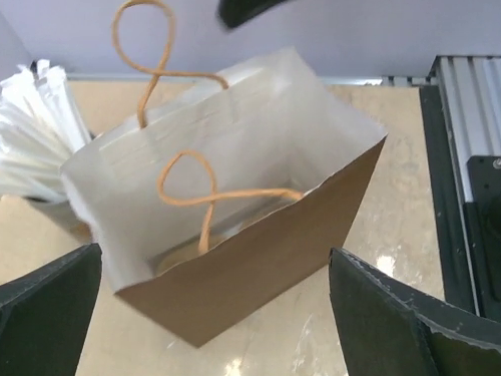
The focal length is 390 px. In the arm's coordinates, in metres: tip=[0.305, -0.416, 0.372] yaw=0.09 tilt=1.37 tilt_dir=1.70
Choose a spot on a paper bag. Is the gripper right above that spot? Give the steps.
Paper bag: at (275, 130)
Going straight down, the gripper lands at: (268, 364)
Offset right in the image ≈ 0.026 m
Offset up in the image ≈ 0.199 m
Image right, in the arm's axes = (cos(yaw), sin(yaw)) = (cos(0.09), sin(0.09)) = (0.996, 0.090)
Image up, in the arm's axes = (-sin(yaw), cos(yaw)) = (-0.090, 0.996)
Move = offset right × image right + offset up × image up = 0.026 × (0.996, 0.090) + 0.199 × (-0.090, 0.996) = (0.008, 0.201) m
Target = tip + move = (0.305, -0.416) + (0.008, 0.201) = (0.313, -0.215) m
Distance to move = √(0.008² + 0.201²) = 0.201 m
Lined up (within 0.02 m)? 0.201 ≥ 0.02, so no
